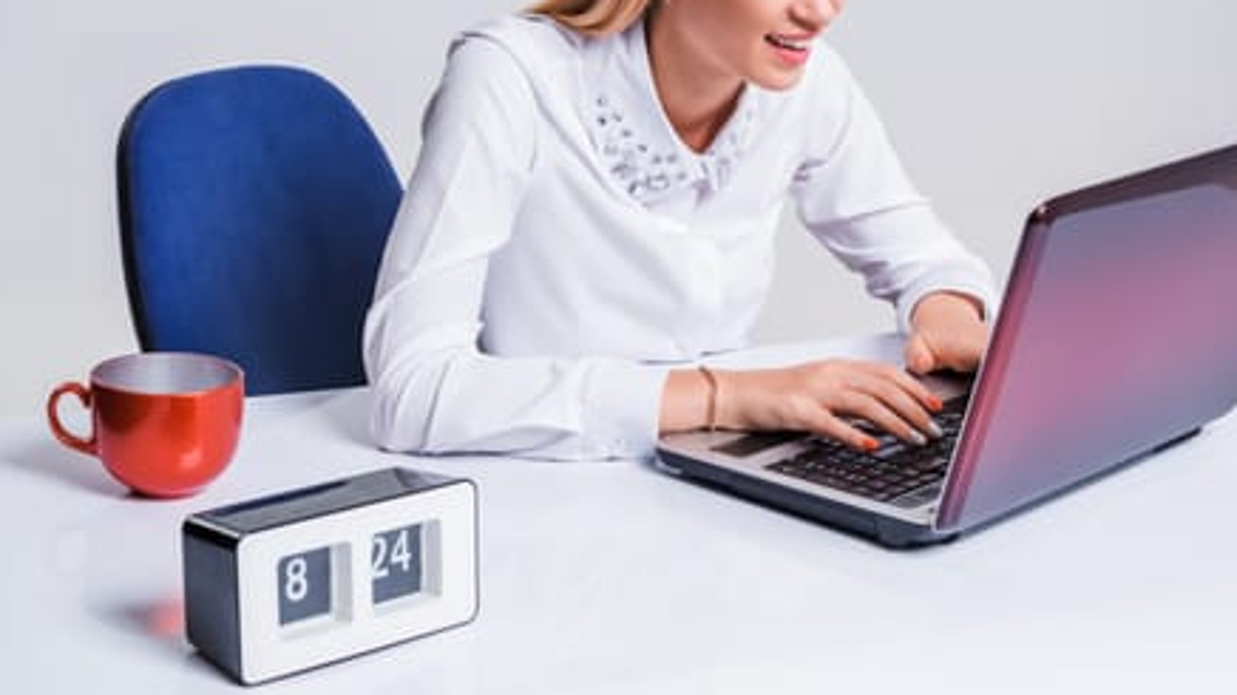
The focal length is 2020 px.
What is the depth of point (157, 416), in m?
1.40
